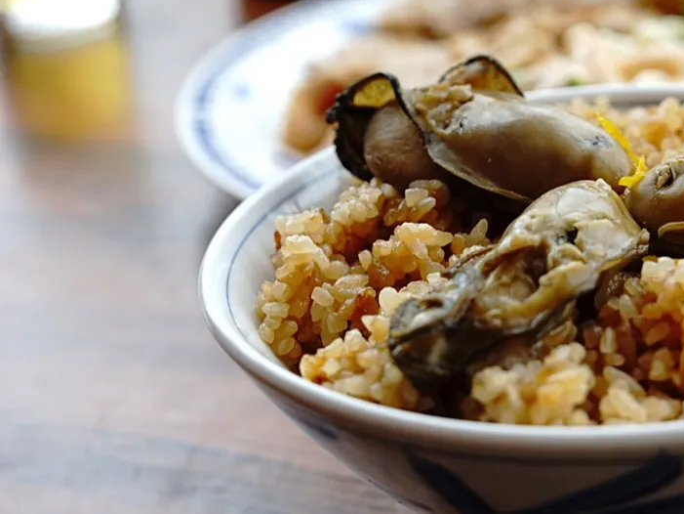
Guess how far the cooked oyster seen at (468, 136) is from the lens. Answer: 10.6 in.
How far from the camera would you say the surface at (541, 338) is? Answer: 9.7 in.
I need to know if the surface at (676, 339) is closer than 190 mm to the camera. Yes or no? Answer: No.
